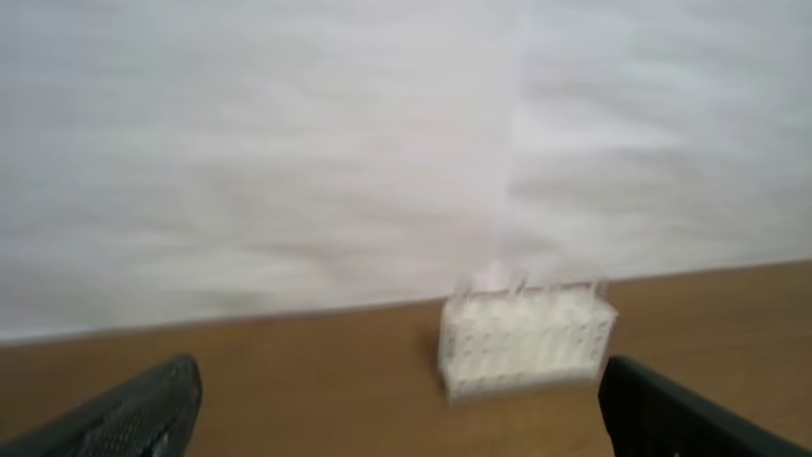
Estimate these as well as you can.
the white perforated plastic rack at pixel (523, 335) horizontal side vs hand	Right
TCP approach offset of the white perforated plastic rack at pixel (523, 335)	27 cm
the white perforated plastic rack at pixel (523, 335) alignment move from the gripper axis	12 cm to the right, 22 cm down
